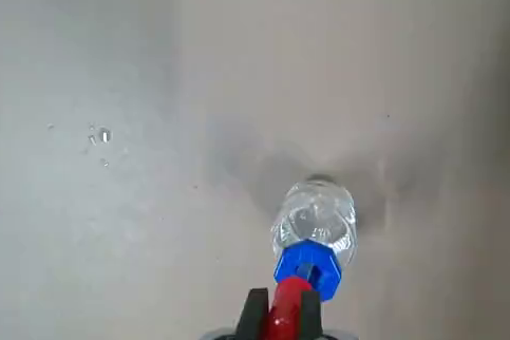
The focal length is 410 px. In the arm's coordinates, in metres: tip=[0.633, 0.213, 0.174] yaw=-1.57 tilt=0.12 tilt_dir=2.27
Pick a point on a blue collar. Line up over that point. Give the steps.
Blue collar: pixel (309, 268)
Going straight down, the gripper lands at: (303, 246)
Error right in the picture ≈ 0.004 m
Error up in the picture ≈ -0.011 m
Picture right, in the arm's axes = (cos(yaw), sin(yaw)) = (cos(-1.57), sin(-1.57)) = (0.001, -1.000)
Picture up, in the arm's axes = (-sin(yaw), cos(yaw)) = (1.000, 0.001)
Move = error right * picture right + error up * picture up = 0.004 * (0.001, -1.000) + (-0.011) * (1.000, 0.001) = (-0.011, -0.004) m
New position = tip + move = (0.633, 0.213) + (-0.011, -0.004) = (0.622, 0.209) m
Length of the move = sqrt((-0.011)^2 + (-0.004)^2) = 0.012 m
Lined up already (within 0.02 m)? 0.012 < 0.02, so yes
